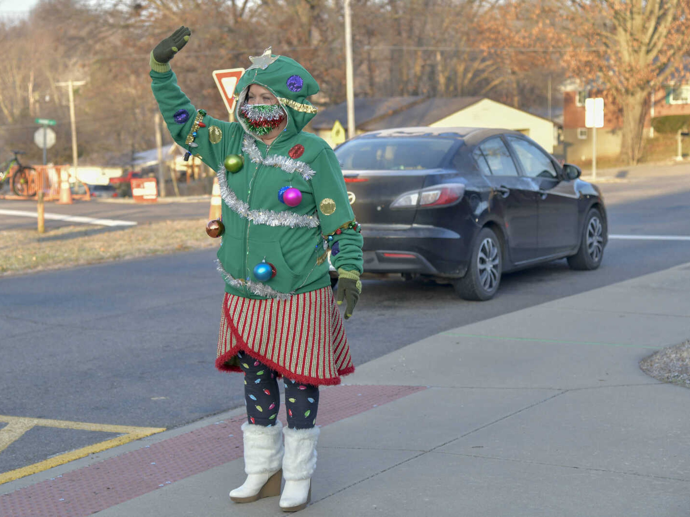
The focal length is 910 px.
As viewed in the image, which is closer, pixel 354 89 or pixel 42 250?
pixel 42 250

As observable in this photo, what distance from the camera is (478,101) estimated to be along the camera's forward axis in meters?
48.4

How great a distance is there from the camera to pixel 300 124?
3571mm

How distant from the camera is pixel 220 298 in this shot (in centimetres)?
897

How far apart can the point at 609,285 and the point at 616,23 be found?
37022 mm

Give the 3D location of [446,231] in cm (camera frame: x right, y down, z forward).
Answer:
(90, -24, 808)

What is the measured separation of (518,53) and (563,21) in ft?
17.4

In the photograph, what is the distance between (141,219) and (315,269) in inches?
661

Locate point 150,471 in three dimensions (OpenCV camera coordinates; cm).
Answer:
(-87, 95, 410)

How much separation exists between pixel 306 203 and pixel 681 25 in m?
43.0

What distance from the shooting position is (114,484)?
3930mm

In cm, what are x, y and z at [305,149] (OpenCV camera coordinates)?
(-15, -42, 352)

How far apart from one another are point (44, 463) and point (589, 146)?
56.9 meters

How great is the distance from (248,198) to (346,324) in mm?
4321

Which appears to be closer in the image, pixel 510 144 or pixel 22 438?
pixel 22 438

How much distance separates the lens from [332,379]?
352 centimetres

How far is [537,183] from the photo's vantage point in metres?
9.36

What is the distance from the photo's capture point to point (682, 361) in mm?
5691

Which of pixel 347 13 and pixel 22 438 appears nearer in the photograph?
pixel 22 438

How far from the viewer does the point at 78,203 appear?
25.6 m

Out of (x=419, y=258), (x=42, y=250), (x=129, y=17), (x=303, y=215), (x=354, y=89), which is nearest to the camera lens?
(x=303, y=215)

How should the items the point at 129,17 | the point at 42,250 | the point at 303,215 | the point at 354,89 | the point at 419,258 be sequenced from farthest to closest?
the point at 354,89
the point at 129,17
the point at 42,250
the point at 419,258
the point at 303,215

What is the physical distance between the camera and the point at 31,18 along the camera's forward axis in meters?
64.0
